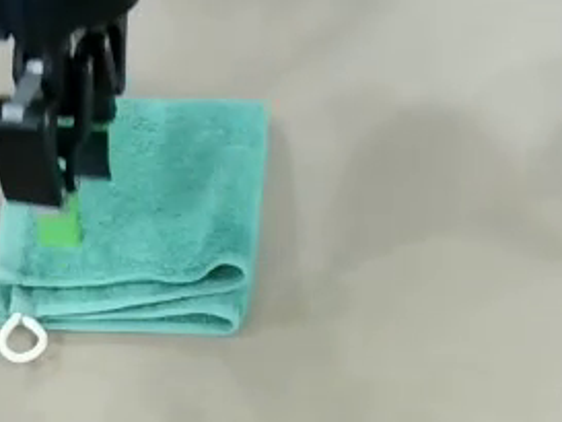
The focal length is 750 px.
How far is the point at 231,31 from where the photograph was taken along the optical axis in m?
0.609

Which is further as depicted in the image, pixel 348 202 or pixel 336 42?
pixel 336 42

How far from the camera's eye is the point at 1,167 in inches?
12.07

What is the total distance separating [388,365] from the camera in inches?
16.94

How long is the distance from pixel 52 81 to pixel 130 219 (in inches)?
7.66

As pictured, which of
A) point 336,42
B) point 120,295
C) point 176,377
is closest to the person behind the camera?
point 176,377

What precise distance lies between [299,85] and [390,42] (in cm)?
9.3

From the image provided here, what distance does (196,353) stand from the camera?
43.4cm

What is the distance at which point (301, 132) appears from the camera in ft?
1.770

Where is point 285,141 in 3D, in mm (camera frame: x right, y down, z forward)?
(4, -50, 535)

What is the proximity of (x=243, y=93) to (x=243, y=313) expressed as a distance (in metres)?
0.193

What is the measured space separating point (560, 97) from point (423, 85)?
11.4 centimetres

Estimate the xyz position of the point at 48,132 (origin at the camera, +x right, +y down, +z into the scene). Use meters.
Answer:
(-0.094, -0.034, 0.297)

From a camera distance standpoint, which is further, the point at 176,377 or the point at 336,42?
the point at 336,42

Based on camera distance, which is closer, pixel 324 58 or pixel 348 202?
pixel 348 202

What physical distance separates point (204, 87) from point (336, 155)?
11.9cm

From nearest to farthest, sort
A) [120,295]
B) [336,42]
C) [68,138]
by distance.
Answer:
1. [68,138]
2. [120,295]
3. [336,42]

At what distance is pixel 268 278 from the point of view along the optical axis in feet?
1.528

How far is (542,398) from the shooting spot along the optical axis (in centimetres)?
41.9

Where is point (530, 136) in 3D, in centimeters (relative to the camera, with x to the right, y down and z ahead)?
(18.8, -5.9, 54.5)

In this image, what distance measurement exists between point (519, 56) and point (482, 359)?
0.284 metres

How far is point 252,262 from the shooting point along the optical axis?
0.455 meters

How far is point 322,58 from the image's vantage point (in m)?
0.588
